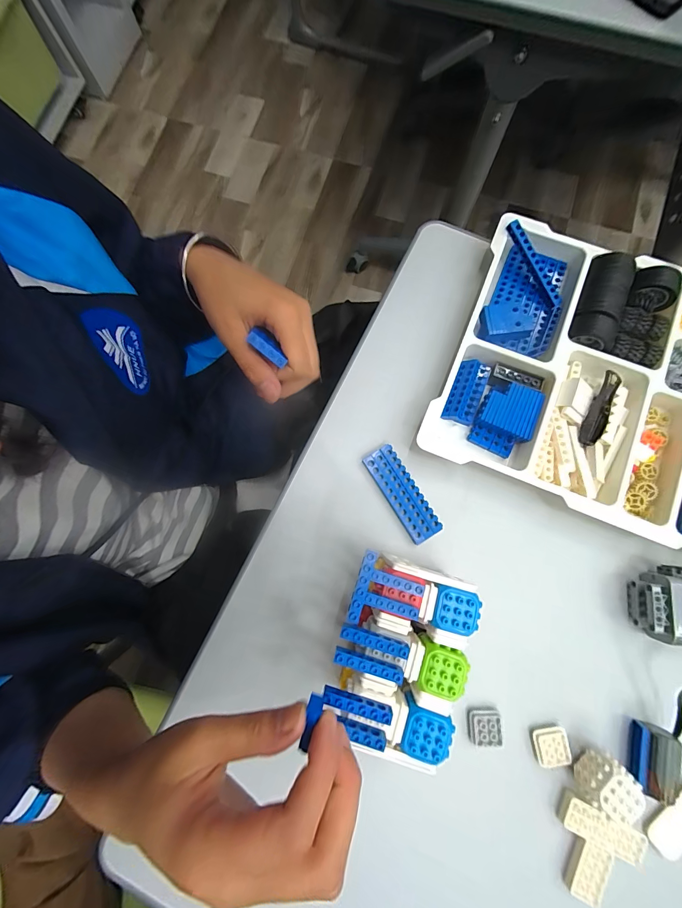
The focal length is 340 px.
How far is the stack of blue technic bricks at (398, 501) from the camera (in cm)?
33.1
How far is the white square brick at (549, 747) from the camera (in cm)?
28.7
